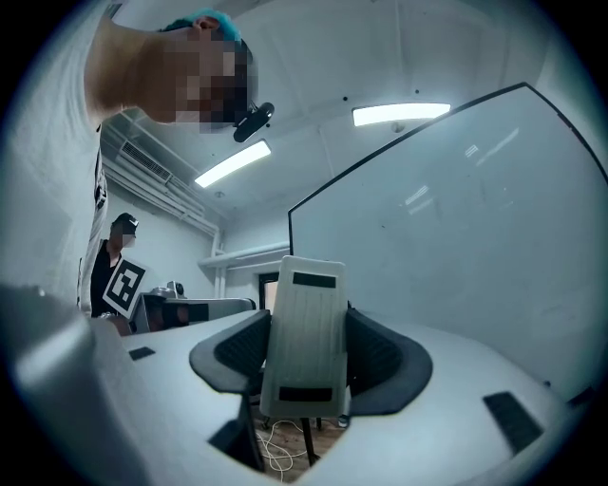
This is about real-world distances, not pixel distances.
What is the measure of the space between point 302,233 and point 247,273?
7.819 ft

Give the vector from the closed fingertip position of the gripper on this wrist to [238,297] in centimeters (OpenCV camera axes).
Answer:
(-128.2, 101.1, 239.4)

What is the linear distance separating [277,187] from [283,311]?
2737 mm

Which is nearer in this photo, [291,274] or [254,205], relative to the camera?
[291,274]

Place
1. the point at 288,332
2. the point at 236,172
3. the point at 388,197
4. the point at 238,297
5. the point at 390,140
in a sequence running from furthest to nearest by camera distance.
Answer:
the point at 238,297 > the point at 236,172 > the point at 390,140 > the point at 388,197 > the point at 288,332

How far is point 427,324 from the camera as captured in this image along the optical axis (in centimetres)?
25.1

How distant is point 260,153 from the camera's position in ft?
4.622

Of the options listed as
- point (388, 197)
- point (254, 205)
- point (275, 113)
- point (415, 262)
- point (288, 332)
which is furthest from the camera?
point (254, 205)

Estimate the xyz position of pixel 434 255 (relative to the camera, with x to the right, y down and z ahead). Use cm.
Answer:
(30.1, 3.3, 27.2)

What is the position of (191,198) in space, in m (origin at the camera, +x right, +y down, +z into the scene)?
(-2.050, -0.770, 2.109)

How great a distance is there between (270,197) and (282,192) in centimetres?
29.6

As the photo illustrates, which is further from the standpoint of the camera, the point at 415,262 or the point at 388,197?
the point at 388,197

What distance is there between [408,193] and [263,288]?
281.3 centimetres

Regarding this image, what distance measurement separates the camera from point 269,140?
1.730 meters

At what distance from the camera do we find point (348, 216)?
0.475 metres

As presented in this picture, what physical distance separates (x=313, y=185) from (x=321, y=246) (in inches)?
90.99

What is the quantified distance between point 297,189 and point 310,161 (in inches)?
24.92

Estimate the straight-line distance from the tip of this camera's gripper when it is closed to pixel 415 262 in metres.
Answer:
0.338

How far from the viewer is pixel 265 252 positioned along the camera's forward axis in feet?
6.961

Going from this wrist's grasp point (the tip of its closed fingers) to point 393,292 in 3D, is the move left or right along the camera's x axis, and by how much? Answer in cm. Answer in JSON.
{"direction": "right", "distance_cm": 23.2}

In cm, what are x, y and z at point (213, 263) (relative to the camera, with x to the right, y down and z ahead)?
(-175.4, 40.5, 242.0)

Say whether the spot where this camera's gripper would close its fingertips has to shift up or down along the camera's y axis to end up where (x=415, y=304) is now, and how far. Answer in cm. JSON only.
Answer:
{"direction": "down", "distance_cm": 9.7}

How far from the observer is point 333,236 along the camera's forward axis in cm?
50.5

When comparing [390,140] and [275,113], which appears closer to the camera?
[275,113]

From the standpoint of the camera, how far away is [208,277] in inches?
102.81

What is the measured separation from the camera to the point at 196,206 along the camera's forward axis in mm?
2241

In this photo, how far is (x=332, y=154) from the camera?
200.4cm
